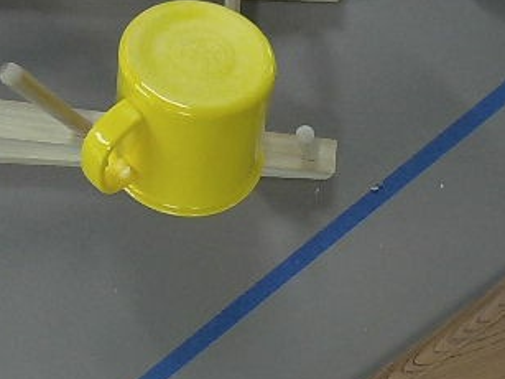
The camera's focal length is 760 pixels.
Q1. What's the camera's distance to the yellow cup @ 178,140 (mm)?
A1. It's roughly 318 mm from the lens.

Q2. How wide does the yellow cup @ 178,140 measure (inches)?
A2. Probably around 2.6 in.

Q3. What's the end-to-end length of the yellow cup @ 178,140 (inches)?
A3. I make the yellow cup @ 178,140 about 3.8 in.

